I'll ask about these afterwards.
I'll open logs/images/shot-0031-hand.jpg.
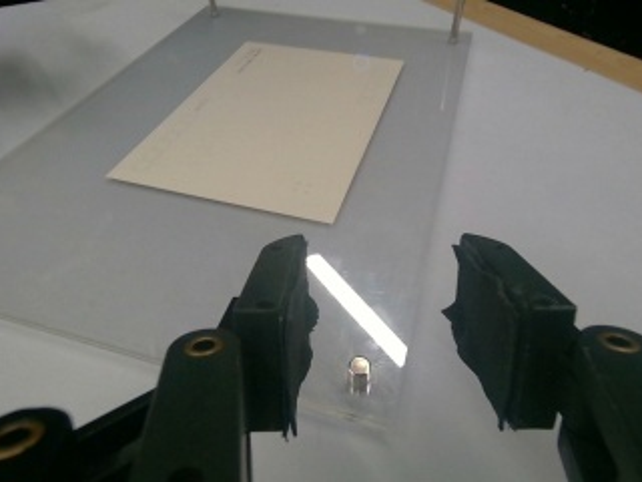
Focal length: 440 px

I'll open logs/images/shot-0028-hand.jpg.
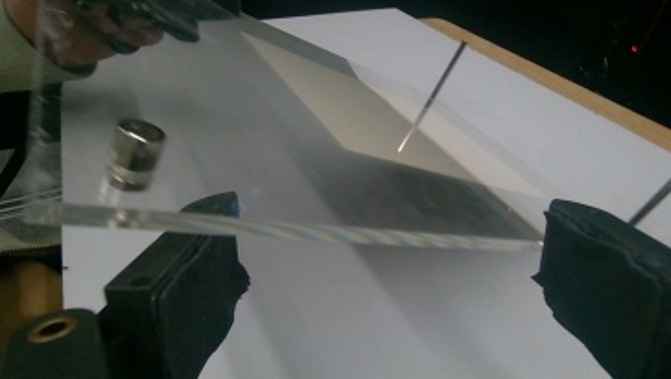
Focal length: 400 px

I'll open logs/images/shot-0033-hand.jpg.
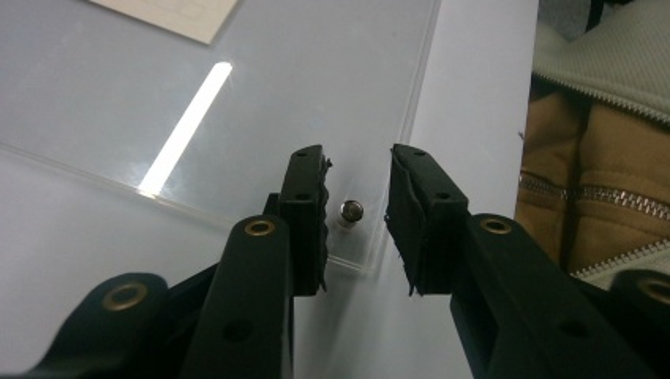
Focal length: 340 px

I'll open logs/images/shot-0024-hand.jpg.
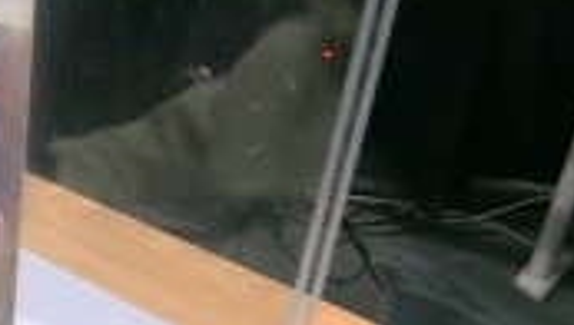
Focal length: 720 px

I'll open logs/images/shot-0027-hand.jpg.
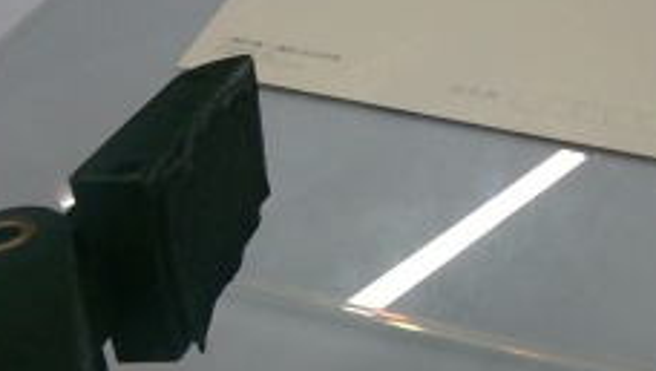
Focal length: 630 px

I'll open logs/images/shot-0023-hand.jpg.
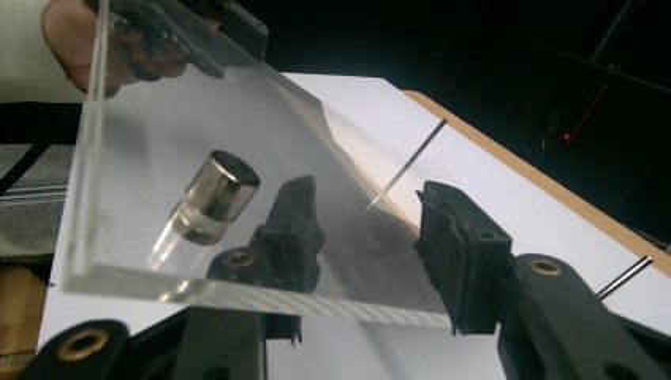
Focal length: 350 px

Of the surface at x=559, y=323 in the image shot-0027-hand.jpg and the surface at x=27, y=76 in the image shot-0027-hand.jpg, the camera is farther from the surface at x=27, y=76 in the image shot-0027-hand.jpg.
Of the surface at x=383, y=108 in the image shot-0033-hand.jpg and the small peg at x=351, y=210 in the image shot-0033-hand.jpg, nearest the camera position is the small peg at x=351, y=210 in the image shot-0033-hand.jpg.
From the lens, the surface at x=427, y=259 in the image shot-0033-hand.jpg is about 3in away.
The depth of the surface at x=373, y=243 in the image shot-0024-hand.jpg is 71in.
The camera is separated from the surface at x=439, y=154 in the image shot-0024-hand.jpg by 72in.
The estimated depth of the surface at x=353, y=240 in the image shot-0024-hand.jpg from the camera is 72in.
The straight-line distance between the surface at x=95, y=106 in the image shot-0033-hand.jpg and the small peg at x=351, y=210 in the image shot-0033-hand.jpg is 4in.
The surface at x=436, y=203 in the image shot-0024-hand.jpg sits 73in from the camera.
